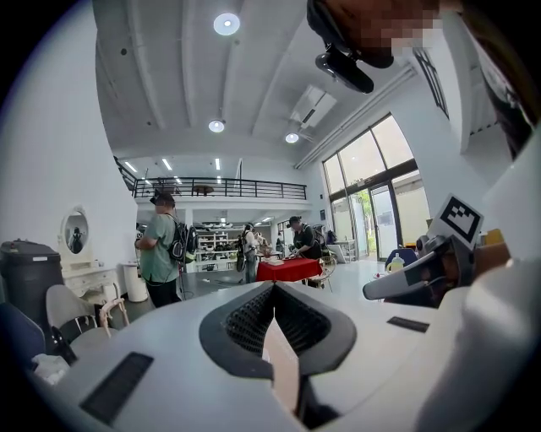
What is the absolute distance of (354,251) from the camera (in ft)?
13.377

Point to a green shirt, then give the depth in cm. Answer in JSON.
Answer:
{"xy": [159, 249], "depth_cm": 95.5}

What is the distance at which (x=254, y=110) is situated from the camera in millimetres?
4106

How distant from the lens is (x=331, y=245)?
4.201m

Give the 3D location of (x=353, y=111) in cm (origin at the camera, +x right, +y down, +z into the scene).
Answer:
(267.6, -353.6, 310.5)

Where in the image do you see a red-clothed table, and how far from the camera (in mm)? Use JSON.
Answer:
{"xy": [287, 269], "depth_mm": 1545}

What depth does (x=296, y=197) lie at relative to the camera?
19.454 ft

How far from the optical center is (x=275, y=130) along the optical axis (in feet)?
16.779

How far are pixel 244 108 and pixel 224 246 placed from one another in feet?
17.667

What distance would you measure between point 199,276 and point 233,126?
5.893 meters

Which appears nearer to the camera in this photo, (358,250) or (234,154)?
(358,250)

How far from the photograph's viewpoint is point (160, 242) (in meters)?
0.962

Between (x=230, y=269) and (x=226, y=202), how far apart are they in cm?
253.1

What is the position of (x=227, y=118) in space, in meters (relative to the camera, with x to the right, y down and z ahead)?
(-1.817, -4.015, 4.248)

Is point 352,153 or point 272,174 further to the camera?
point 272,174

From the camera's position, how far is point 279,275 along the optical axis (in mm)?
1485

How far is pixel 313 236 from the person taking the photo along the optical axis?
2.077 m

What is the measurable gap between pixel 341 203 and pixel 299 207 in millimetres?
1830

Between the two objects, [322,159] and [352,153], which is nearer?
[352,153]
